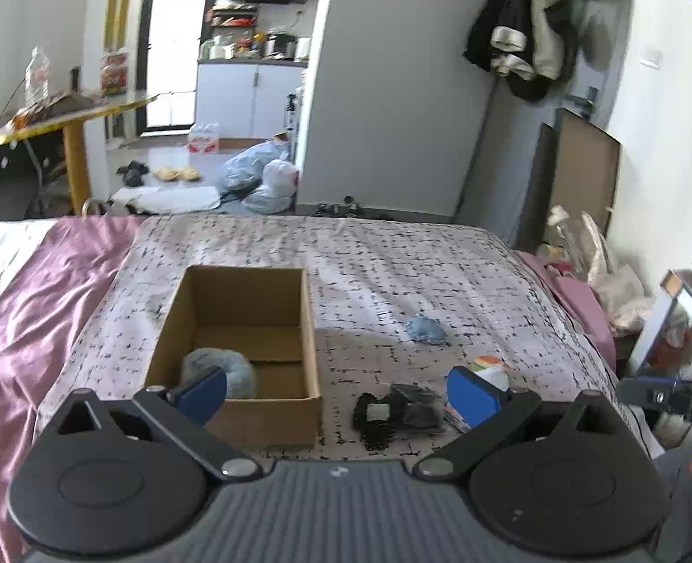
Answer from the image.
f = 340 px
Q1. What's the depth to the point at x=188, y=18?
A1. 2071 millimeters

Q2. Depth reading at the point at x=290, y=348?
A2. 427 millimeters

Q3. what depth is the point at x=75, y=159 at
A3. 727 millimeters

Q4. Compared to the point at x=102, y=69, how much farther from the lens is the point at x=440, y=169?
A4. 1043 millimeters

